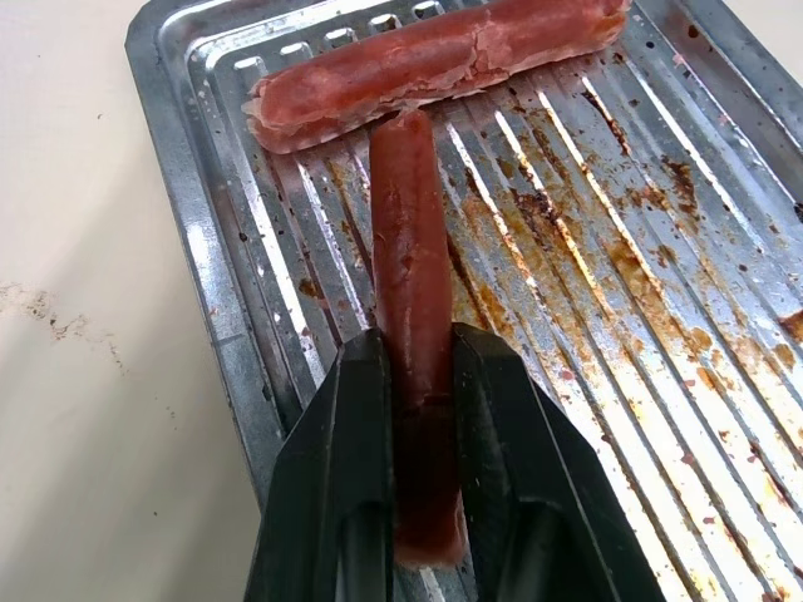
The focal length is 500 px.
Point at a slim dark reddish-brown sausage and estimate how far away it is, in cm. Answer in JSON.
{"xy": [410, 290], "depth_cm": 9.6}
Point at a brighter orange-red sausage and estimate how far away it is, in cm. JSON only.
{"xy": [427, 70], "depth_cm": 12.0}
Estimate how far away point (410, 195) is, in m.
0.105
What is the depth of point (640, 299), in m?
0.121
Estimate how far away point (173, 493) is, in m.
0.111
